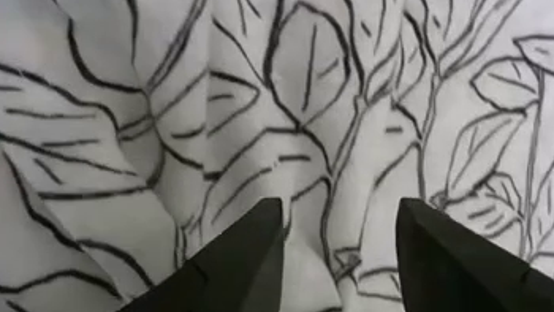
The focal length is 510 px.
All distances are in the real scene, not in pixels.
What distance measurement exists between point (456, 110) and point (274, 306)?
0.337 feet

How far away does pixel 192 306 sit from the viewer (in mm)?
62

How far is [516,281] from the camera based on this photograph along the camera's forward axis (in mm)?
69

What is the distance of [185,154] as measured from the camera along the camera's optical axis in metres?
0.12

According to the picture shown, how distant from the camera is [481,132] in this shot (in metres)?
0.17

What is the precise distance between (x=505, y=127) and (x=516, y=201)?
0.084 feet

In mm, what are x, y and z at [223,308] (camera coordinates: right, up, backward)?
(-6, -18, -62)

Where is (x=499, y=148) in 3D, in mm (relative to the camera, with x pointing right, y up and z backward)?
(75, 3, -172)

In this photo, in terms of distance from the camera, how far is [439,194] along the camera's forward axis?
16.0cm

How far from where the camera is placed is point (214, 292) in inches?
2.59

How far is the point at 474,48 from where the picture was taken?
16.8 cm

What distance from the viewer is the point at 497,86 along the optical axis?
6.77 inches

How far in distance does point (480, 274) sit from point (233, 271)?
0.111ft

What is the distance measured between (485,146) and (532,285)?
0.11 meters

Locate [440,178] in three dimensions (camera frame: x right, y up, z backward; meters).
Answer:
(0.051, -0.007, -0.161)

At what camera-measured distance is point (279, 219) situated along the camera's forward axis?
9.5 centimetres
